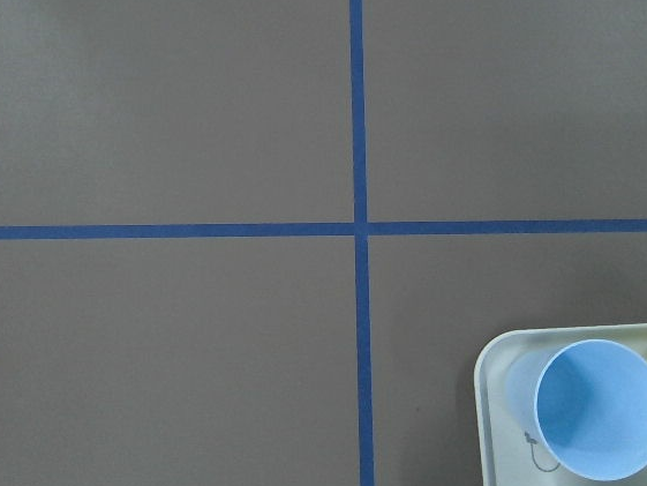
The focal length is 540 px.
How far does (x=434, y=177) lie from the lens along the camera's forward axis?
0.41m

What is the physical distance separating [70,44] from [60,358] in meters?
0.25

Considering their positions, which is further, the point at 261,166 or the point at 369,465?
the point at 261,166

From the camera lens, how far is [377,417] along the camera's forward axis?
1.262 feet

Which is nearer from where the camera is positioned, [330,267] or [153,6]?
[330,267]

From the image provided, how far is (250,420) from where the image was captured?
0.38 m

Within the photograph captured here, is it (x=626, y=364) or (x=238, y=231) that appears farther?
(x=238, y=231)

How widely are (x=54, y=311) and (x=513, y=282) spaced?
1.115 feet

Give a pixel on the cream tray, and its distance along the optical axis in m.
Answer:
(490, 419), 0.383 m

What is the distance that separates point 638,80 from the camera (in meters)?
0.43

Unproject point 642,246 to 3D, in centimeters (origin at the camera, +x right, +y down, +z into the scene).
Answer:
(24.0, 0.3, 40.6)

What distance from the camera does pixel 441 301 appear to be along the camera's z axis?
398mm

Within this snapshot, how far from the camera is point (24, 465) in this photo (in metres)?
0.38

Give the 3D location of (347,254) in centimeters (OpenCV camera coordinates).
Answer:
(1.8, 0.9, 40.2)

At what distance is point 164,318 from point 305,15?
0.26 metres

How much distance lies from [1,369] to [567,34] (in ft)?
1.66

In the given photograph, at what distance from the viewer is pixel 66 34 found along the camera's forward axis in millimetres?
426

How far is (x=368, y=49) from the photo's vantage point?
0.43 meters
